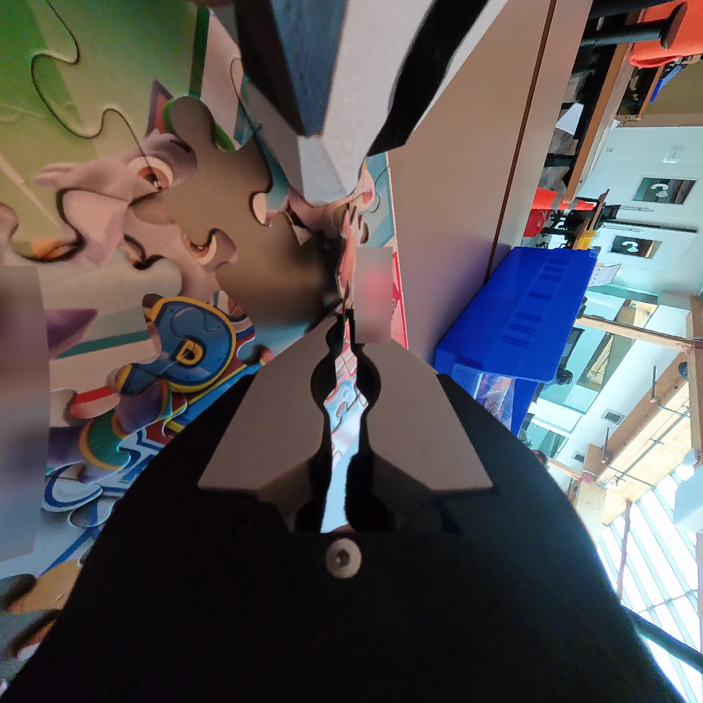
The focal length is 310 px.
If I'm looking through this camera, how far away is point (x=230, y=180)?
[A] 8.8 cm [B] 4.6 cm [C] 16.7 cm
Answer:
A
I'd like the distance from the camera to point (x=84, y=668).
[A] 3.9 cm [B] 8.2 cm [C] 5.7 cm
Answer:
A
What's the distance from my viewpoint to point (x=293, y=268)?
[A] 8.0 cm [B] 12.0 cm [C] 26.9 cm [D] 17.9 cm
Answer:
B
For this image, is the camera closer to point (x=629, y=8) or not, when compared with point (x=280, y=411)?
[A] Yes [B] No
Answer:
B
Point (x=98, y=231) is how far from point (x=523, y=49)?
[A] 54.0 cm [B] 17.6 cm [C] 10.0 cm [D] 30.8 cm
Answer:
D
Point (x=98, y=231) — depth?
[A] 3.7 cm [B] 12.2 cm [C] 6.8 cm
Answer:
C
What depth does the camera see point (x=523, y=49) at?
[A] 22.3 cm [B] 42.4 cm
Answer:
A
